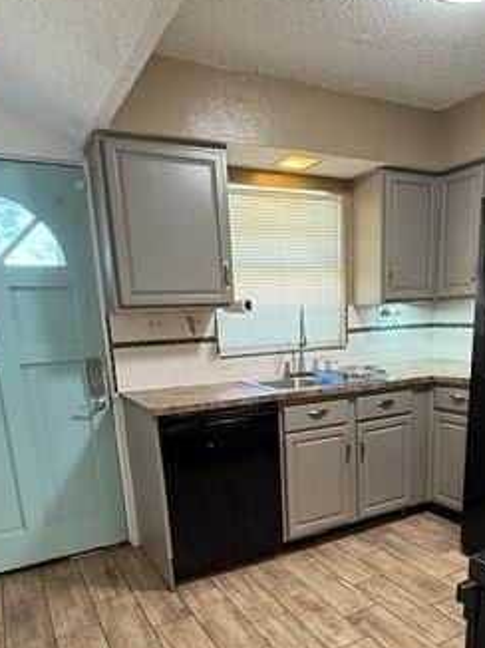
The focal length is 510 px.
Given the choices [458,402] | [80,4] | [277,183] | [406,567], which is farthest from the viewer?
[277,183]

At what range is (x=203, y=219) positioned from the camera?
283cm

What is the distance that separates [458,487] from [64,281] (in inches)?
99.2

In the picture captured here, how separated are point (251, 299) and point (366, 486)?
1393mm

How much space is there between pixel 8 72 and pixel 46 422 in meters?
1.55

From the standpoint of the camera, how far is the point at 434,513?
3076mm

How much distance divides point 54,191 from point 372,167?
1862mm

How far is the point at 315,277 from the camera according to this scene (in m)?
3.59

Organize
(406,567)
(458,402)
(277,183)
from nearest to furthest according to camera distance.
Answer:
(406,567), (458,402), (277,183)

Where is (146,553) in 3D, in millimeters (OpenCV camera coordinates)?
(-558, 1337, 2761)

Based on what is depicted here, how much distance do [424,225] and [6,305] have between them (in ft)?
8.42

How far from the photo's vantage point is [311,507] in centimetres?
269

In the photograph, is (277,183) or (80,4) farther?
(277,183)

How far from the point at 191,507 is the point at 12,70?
1967 millimetres

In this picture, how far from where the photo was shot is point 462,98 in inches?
133

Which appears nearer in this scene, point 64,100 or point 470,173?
point 64,100

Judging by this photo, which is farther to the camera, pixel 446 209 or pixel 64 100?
pixel 446 209

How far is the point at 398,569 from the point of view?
2.39 metres

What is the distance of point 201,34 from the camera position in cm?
267

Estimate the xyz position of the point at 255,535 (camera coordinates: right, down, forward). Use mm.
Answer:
(71, 1150, 2552)

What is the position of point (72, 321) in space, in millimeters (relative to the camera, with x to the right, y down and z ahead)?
(-885, 31, 2872)

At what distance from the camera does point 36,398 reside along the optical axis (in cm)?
278

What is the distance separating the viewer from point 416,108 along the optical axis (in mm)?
3471
